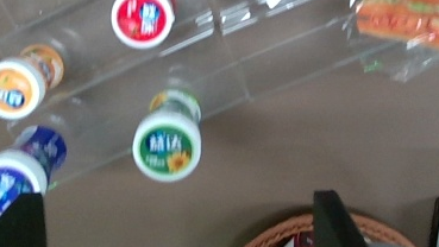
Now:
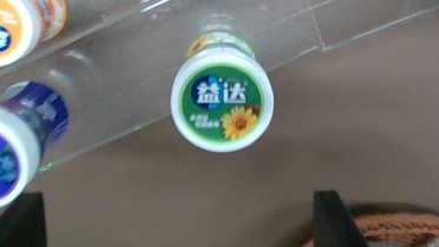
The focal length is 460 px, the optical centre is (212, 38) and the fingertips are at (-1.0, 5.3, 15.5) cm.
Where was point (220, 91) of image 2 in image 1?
[164, 142]
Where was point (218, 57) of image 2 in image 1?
[162, 120]
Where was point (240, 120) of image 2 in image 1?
[179, 160]
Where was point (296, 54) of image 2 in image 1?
[229, 103]
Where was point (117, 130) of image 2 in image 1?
[102, 158]
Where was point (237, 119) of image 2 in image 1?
[176, 159]
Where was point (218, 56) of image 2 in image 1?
[162, 119]
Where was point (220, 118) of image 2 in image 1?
[165, 159]
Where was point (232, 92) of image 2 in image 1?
[172, 142]
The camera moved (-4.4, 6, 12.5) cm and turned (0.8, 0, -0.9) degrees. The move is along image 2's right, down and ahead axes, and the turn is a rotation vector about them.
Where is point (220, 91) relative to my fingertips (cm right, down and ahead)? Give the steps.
In image 1: (164, 142)
Lens distortion: small
With the camera's turn undone = (164, 142) rotated by (-0.8, 0, 0.9) degrees = (162, 148)
Disparity in x = 162 - 220 = -58 px
Pixels from centre = 162 - 212 = -50 px
Depth = (focal length * move right - pixels from centre * move ahead) / disparity = (460 * (-4.4) - (-50) * 12.5) / (-58) = (-2024 - (-625)) / (-58) = -1399 / (-58) = 24.1 cm
Right of the camera = (x - centre x) * depth / focal length = (220 - 212) * 24.1 / 460 = 0.4 cm
Down from the camera = (y - centre y) * depth / focal length = (91 - 38) * 24.1 / 460 = 2.8 cm
From the fingertips = (right, down, depth) - fingertips = (0.4, 2.8, 24.1) - (-1.0, 5.3, 15.5) = (1.4, -2.5, 8.6) cm
Between the fingers? no
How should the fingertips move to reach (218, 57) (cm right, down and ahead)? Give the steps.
In image 1: (162, 120)
Lens distortion: small
With the camera's turn undone = (162, 120) rotated by (-0.8, 0, 0.9) degrees = (161, 126)
Disparity in y = 126 - 57 = 69 px
Pixels from centre = 126 - 38 = 88 px
Depth = (focal length * move down - pixels from centre * move ahead) / disparity = (460 * 6 - 88 * 12.5) / 69 = (2760 - 1100) / 69 = 1660 / 69 = 24.1 cm
Right of the camera = (x - centre x) * depth / focal length = (218 - 212) * 24.1 / 460 = 0.3 cm
Down from the camera = (y - centre y) * depth / focal length = (57 - 38) * 24.1 / 460 = 1.0 cm
From the fingertips = (right, down, depth) - fingertips = (0.3, 1.0, 24.1) - (-1.0, 5.3, 15.5) = (1.3, -4.3, 8.6) cm
Between the fingers? no
